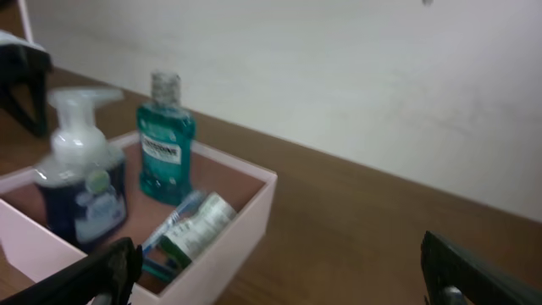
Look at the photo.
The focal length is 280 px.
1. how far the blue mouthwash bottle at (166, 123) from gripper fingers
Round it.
27cm
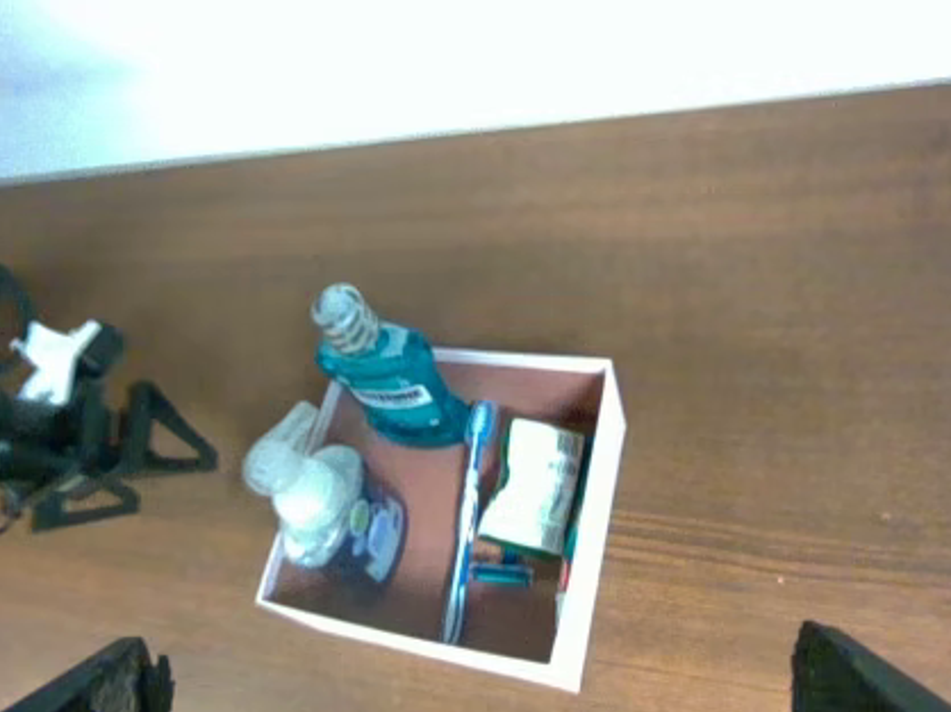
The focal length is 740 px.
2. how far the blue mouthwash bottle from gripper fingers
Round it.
38cm
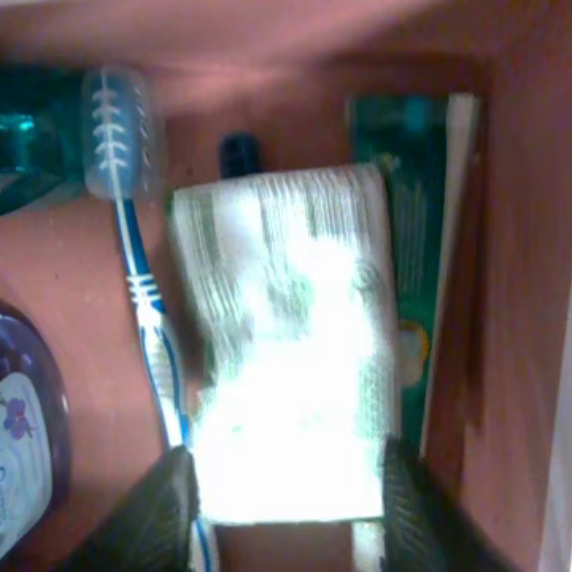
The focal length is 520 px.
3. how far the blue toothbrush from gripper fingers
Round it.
10cm
